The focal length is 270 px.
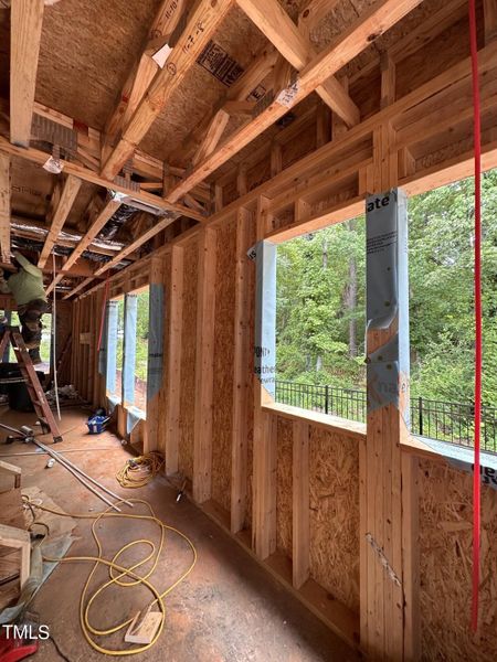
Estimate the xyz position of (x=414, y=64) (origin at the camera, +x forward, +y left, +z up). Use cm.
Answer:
(144, -89, 144)

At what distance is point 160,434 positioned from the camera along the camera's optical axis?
361 cm

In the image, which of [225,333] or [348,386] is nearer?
[225,333]

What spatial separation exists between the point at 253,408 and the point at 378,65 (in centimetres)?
241

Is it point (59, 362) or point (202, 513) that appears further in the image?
point (59, 362)

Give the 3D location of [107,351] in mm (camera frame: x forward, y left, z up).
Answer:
(5914, 3119, -453)

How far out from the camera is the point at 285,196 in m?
2.01

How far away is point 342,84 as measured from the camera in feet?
5.36

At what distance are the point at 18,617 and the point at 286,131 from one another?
3.57 m

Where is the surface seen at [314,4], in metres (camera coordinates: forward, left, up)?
(1.17, -0.29, 1.43)

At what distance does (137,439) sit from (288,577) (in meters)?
3.00

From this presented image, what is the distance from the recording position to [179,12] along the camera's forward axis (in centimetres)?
116

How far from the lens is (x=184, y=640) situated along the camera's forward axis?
1.48m

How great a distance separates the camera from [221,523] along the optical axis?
238 centimetres

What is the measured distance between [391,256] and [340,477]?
1336mm

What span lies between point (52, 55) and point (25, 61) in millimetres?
566

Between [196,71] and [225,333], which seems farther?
[225,333]

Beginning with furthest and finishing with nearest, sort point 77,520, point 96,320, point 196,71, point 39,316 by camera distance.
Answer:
point 96,320 → point 39,316 → point 77,520 → point 196,71

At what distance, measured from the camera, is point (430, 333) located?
8.68 metres

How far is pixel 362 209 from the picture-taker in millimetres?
1650

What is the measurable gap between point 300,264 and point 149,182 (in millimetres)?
10495

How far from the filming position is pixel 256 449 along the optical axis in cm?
207

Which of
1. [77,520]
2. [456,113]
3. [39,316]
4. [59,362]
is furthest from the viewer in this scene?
[59,362]
